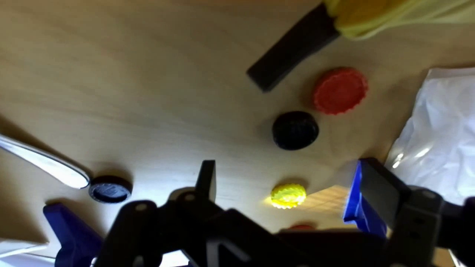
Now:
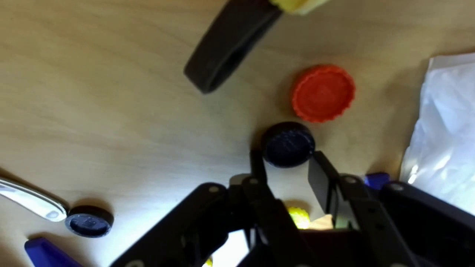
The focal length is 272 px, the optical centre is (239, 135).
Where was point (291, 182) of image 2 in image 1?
[295, 163]
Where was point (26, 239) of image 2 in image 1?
[44, 204]
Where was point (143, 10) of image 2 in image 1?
[201, 9]
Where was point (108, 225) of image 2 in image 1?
[128, 194]
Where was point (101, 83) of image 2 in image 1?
[149, 68]
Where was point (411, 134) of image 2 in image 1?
[402, 128]
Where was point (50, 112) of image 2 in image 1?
[94, 91]
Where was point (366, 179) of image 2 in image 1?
[358, 163]
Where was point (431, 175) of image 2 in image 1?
[412, 162]
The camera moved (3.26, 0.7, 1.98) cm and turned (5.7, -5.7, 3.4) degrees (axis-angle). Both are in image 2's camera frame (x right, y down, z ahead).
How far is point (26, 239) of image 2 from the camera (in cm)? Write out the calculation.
Match in image 1: (44, 204)
Lens distortion: small
Without the rotation = (44, 204) rotated by (-5.7, 5.7, -3.4) degrees = (82, 239)
Shift in x = 82 - 26 = 56 px
Pixels from centre = 82 - 239 = -157 px
Depth = (focal length × move right - pixels from centre × move ahead) / shift = (272 × 3.26 - (-157) × 1.98) / 56 = (886.72 - (-310.86)) / 56 = 1197.58 / 56 = 21.4 cm
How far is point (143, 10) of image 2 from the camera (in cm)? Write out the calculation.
Match in image 1: (201, 9)
Lens distortion: small
Without the rotation = (201, 9) rotated by (-5.7, 5.7, -3.4) degrees = (223, 43)
Shift in x = 223 - 143 = 80 px
Pixels from centre = 223 - 239 = -16 px
Depth = (focal length × move right - pixels from centre × move ahead) / shift = (272 × 3.26 - (-16) × 1.98) / 80 = (886.72 - (-31.68)) / 80 = 918.4 / 80 = 11.5 cm
